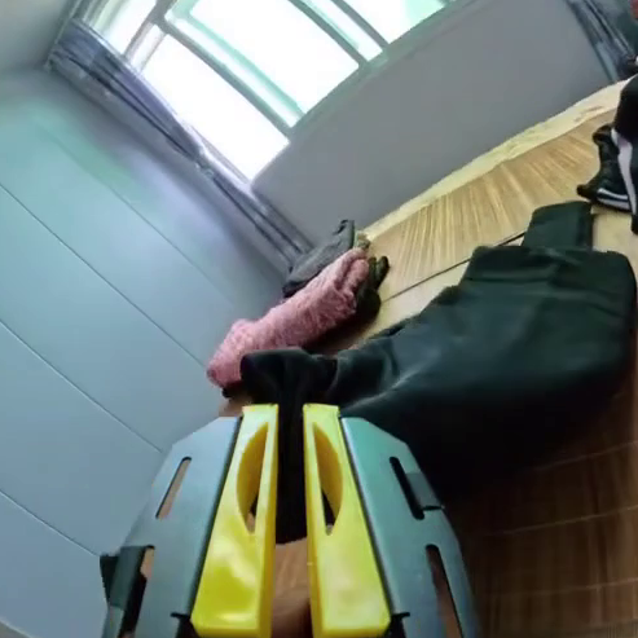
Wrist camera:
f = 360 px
farther from camera: the surface at (157,413) than the surface at (237,183)? Answer yes or no.
no
Guess how far the surface at (174,432) is from the lens. Give it in feet. A rough figure will do.
5
what depth is the surface at (170,396) at
Give it in feet. A rough figure will do.
5
From this vantage point, how far off is the surface at (386,161)? Give it in feet. A rough figure will do.
7
What is the direct line distance between the surface at (515,214) and the surface at (157,413)? Give it in feet. A rough figure will do.
5
From this vantage point, how far off is the surface at (502,135)? Give it in feet. A rough figure will do.
6
